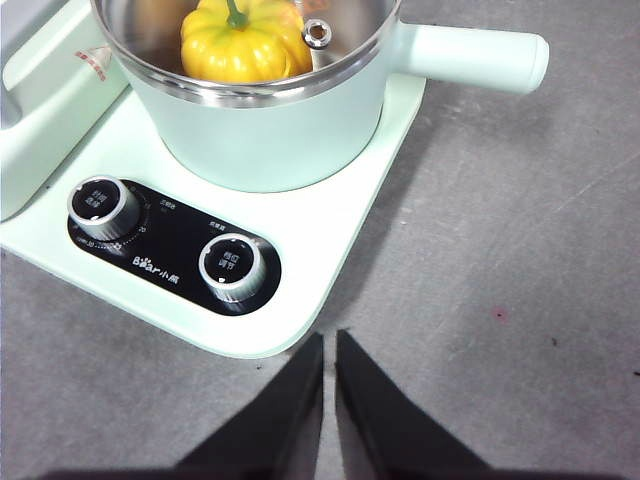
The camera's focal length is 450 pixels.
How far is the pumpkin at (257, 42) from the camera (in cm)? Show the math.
Real size ≈ 7.3 cm
Endpoints: (181, 42), (303, 42)
Size in pixels = 303 − 181 = 122 px
Distance = focal length × real size / size in pixels = 450 × 7.3 / 122 = 26.9 cm
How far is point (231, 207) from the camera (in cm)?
27.5
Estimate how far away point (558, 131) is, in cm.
36.6
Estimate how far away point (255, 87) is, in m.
0.202
